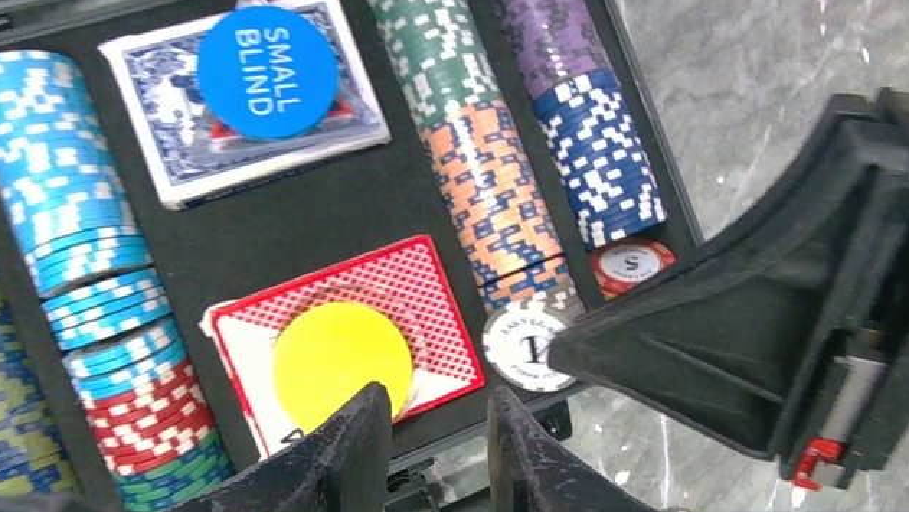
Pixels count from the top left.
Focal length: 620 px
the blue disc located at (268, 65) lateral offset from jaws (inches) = left by 2.6
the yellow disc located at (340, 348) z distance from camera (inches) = 8.8
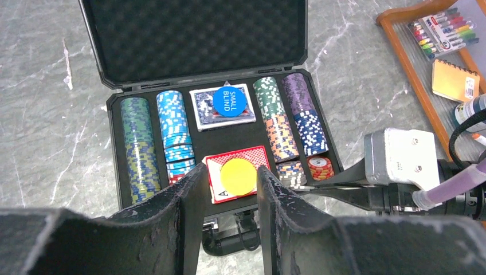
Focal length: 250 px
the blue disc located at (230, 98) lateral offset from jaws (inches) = left by 0.6
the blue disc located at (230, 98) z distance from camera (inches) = 14.5
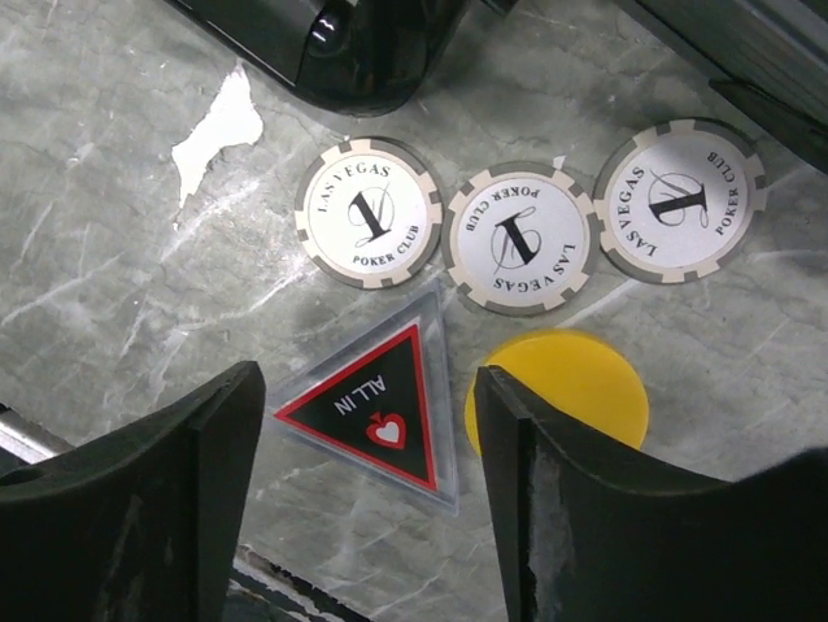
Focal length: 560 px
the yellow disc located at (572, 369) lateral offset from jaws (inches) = right by 2.1
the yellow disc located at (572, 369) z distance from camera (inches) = 5.9
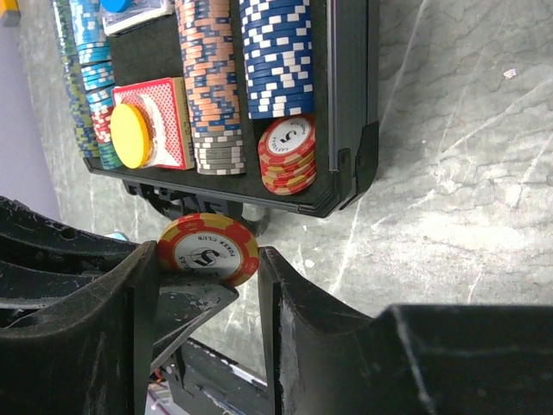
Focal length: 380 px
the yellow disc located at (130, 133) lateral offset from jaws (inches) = left by 2.7
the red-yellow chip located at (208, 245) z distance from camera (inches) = 5.6
